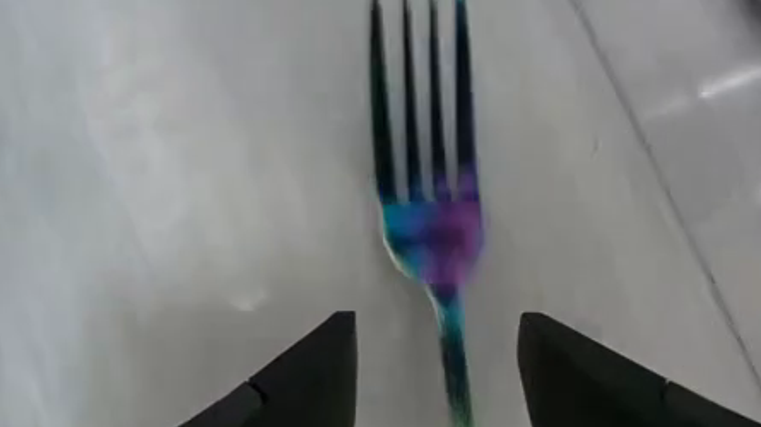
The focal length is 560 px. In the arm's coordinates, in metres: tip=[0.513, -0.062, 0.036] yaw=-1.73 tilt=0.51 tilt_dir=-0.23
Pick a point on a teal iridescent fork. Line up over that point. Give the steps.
Teal iridescent fork: pixel (428, 228)
Spot straight below the gripper: (420, 335)
Error right in the picture ≈ 0.002 m
Error up in the picture ≈ 0.028 m
Picture right, in the arm's axes = (cos(yaw), sin(yaw)) = (cos(-1.73), sin(-1.73)) = (-0.159, -0.987)
Picture up, in the arm's axes = (-sin(yaw), cos(yaw)) = (0.987, -0.159)
Move = error right × picture right + error up × picture up = 0.002 × (-0.159, -0.987) + 0.028 × (0.987, -0.159) = (0.027, -0.006) m
Target = tip + move = (0.513, -0.062) + (0.027, -0.006) = (0.540, -0.068) m
Length of the move = √(0.027² + (-0.006)²) = 0.028 m
Already lined up (within 0.02 m)? 0.028 ≥ 0.02, so no
